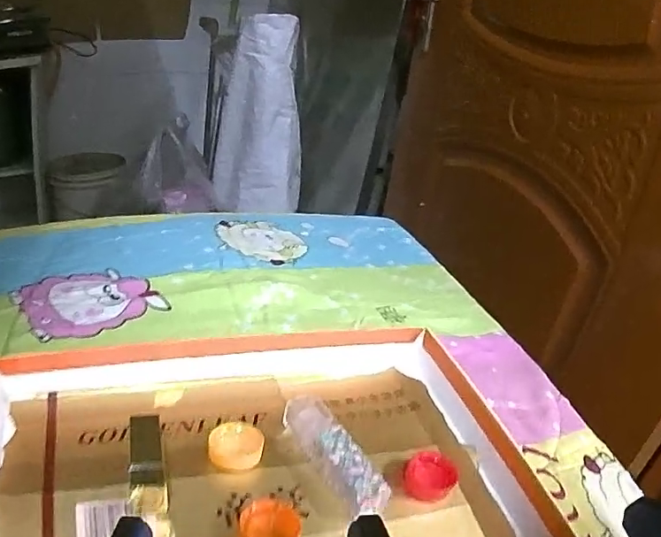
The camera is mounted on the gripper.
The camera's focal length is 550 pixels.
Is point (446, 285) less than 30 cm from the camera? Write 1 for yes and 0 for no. 0
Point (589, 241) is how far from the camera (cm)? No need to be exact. About 69 cm from the camera.
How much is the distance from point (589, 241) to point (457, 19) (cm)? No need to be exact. About 52 cm.
